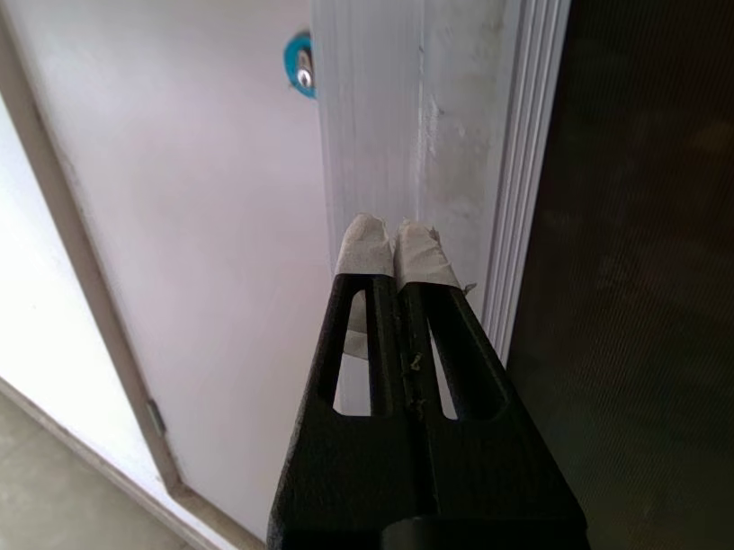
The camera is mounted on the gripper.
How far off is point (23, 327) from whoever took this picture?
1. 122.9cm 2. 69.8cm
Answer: 1
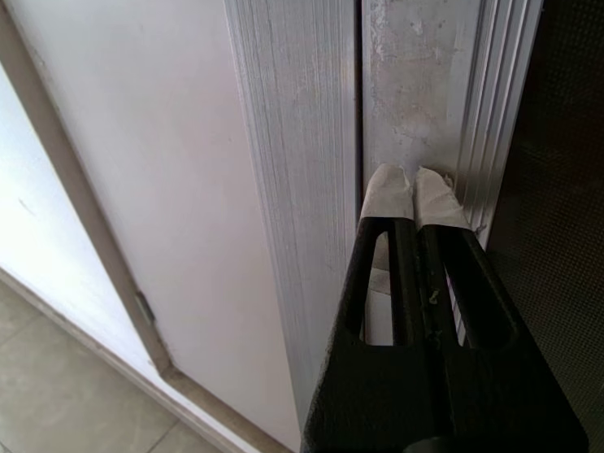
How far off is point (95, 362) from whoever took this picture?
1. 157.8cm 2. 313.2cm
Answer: 1
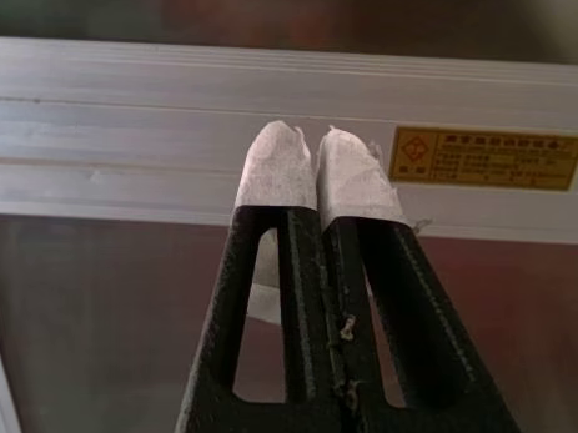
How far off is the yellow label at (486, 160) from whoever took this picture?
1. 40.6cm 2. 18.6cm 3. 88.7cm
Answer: 1
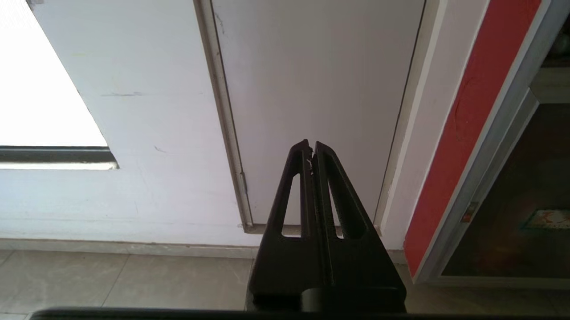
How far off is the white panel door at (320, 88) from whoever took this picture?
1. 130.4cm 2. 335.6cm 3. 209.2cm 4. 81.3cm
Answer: 4
